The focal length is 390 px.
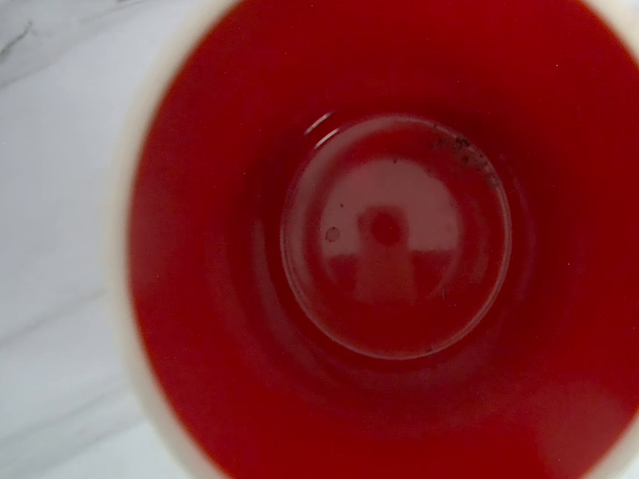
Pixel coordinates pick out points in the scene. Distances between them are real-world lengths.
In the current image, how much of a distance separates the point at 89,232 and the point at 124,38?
0.228 ft

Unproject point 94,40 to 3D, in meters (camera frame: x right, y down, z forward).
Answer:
(-0.081, -0.070, 0.169)

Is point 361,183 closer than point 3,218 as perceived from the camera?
Yes

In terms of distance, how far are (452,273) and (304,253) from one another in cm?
5.2

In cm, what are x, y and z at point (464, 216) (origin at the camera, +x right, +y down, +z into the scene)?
(5.1, -0.8, 13.1)

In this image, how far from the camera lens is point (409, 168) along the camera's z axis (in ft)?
0.445

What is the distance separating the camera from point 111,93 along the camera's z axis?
0.166 meters

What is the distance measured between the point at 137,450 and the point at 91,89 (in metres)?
0.123

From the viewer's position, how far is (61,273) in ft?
0.528

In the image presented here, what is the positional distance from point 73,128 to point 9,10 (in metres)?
0.050

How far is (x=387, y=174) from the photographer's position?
13.7cm

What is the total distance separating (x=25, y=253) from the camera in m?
0.164

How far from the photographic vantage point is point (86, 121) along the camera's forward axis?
166 millimetres

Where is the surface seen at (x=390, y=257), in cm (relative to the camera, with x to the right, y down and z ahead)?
(2.6, 0.6, 13.5)

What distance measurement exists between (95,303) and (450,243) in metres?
0.127

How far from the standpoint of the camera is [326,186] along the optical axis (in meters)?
0.140

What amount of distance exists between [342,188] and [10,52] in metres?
0.134

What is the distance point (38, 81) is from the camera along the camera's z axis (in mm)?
170

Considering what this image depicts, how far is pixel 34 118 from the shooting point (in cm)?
16.9

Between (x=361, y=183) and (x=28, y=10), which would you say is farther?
(x=28, y=10)
